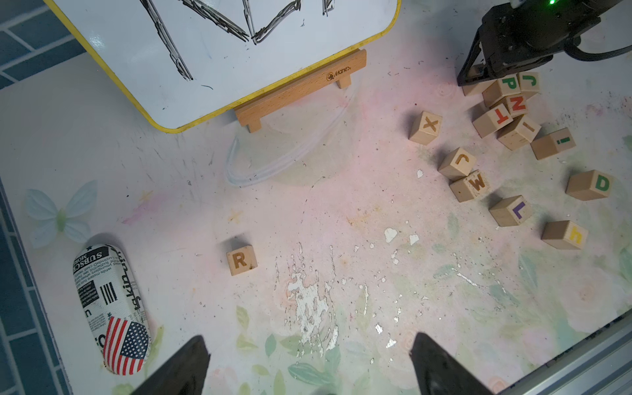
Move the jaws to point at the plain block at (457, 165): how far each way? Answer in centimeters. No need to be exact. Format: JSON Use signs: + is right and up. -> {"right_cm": 21, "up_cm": 0}
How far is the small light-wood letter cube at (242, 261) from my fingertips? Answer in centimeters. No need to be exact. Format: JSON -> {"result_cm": 21}
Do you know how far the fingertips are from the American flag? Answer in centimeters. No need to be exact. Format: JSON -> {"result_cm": 30}
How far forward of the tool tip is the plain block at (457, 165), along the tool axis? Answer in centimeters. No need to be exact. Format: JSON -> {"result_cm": 24}
